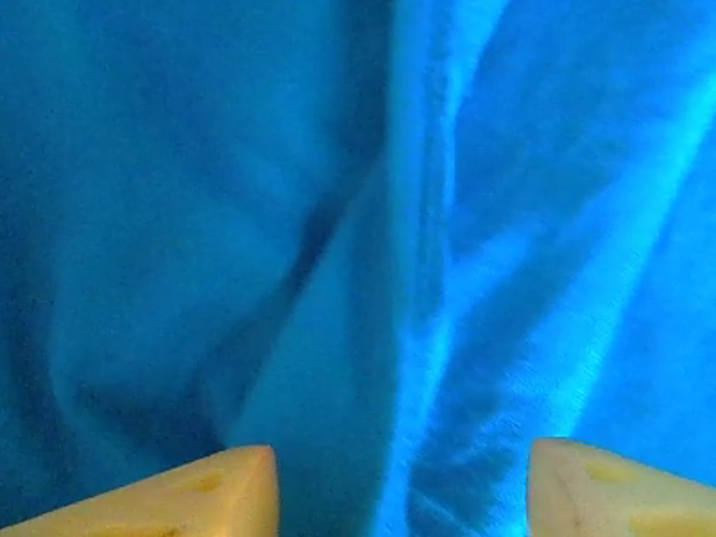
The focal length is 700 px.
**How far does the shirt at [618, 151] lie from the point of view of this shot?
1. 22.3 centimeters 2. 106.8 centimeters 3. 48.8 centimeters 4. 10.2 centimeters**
4

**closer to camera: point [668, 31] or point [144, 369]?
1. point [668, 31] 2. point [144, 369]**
1

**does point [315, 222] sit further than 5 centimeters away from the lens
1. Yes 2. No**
1

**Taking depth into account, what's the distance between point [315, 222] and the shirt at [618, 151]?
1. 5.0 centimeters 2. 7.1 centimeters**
1

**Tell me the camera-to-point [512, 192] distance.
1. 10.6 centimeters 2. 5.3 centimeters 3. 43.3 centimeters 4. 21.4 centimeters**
1

